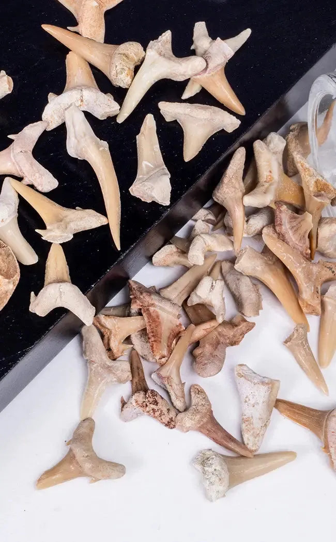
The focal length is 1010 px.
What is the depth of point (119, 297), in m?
0.21
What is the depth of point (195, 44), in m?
0.22
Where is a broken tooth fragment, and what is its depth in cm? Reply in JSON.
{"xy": [58, 216], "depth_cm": 19.8}
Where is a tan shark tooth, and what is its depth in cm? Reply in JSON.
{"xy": [97, 162], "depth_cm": 20.2}
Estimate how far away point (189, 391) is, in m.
0.20
